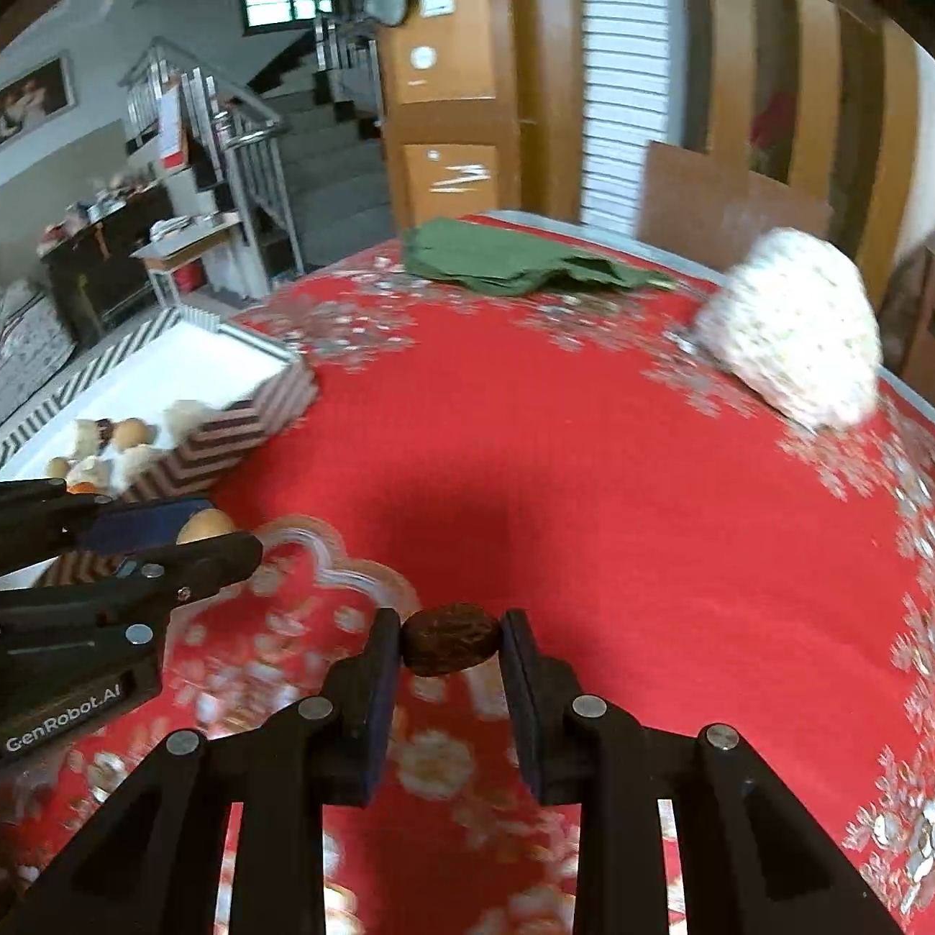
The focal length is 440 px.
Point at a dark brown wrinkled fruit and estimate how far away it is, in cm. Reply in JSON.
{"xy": [452, 637], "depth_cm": 11.2}
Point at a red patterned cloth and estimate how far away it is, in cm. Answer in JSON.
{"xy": [547, 456], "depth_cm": 23.1}
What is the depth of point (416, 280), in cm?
38.0
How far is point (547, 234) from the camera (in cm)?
46.4
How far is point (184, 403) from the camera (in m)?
0.250
